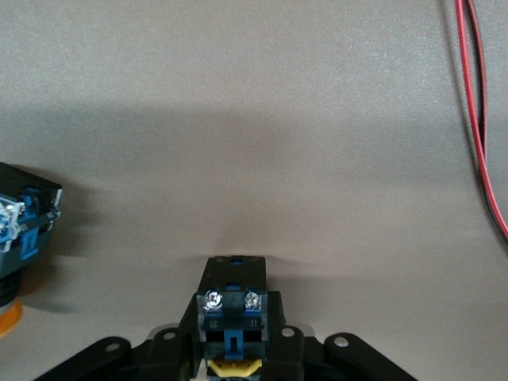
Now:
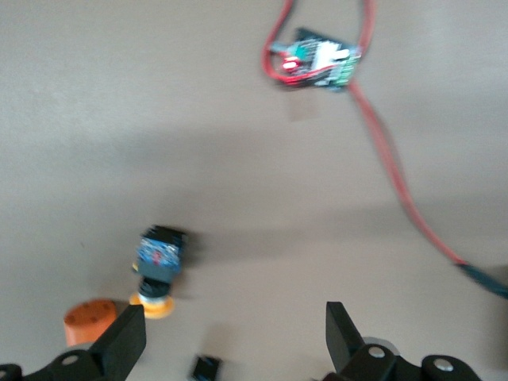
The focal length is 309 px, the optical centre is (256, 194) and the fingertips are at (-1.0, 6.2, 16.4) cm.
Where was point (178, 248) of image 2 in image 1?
[27, 209]
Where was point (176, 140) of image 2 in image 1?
out of view
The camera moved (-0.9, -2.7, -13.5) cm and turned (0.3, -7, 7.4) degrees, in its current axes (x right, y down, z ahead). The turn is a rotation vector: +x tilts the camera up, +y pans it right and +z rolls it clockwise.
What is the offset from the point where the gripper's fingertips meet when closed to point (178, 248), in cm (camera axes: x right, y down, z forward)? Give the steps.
Match in image 1: (27, 209)
Lens distortion: small
Corrected for the turn = (27, 209) rotated by (-0.3, 7, -7.4) degrees = (84, 234)
Disparity in x = 84 - 178 = -94 px
Pixels from centre = 84 - 256 = -172 px
Depth = (focal length · move right - pixels from centre · move ahead) / disparity = (309 · (-0.9) - (-172) · (-13.5)) / (-94) = (-278.1 - 2322) / (-94) = -2600.1 / (-94) = 27.7 cm
Right of the camera ≈ -7.0 cm
Down from the camera ≈ 5.0 cm
From the fingertips = (right, down, depth) - fingertips = (-7.0, 5.0, 27.7) - (-1.0, 6.2, 16.4) = (-6.0, -1.2, 11.3) cm
Would the fingertips close on that exact spot? no
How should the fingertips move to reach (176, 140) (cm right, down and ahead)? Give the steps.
Match in image 1: out of view, so can't triangulate
Depth by eye ≈ 26.7 cm
Right of the camera = (x - centre x) · depth / focal length = (176 - 256) · 26.7 / 309 = -6.9 cm
Down from the camera = (y - centre y) · depth / focal length = (140 - 194) · 26.7 / 309 = -4.7 cm
From the fingertips = (right, down, depth) - fingertips = (-6.9, -4.7, 26.7) - (-1.0, 6.2, 16.4) = (-5.9, -10.9, 10.3) cm
Would the fingertips close on that exact spot? no
